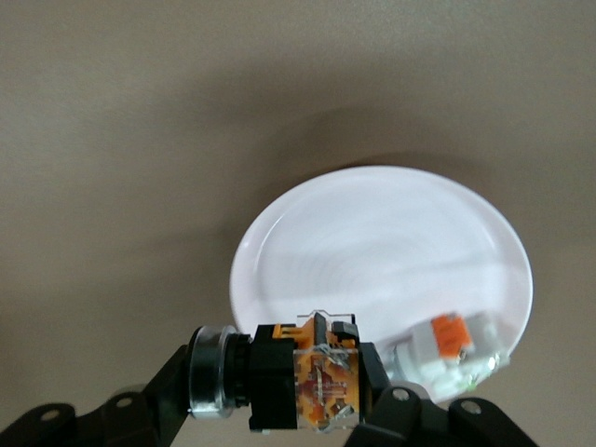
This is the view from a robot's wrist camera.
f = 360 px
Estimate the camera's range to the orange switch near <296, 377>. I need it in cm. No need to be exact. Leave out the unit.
13
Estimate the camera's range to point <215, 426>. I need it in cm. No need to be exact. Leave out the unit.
33
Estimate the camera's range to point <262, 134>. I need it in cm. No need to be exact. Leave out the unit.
21
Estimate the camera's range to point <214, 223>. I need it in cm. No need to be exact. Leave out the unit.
24
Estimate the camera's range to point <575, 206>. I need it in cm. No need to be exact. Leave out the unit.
20
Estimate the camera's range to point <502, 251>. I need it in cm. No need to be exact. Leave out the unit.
21
